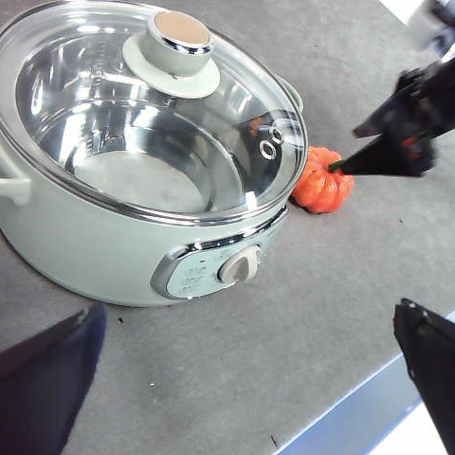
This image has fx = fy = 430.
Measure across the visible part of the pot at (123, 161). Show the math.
True size: about 21.9 cm
Opposite edges: (45, 275), (208, 30)
Size in pixels = sqrt((208 - 45)^2 + (275 - 30)^2) = 294 px
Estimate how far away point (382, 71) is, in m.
0.834
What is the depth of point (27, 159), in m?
0.260
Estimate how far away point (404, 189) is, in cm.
62.6
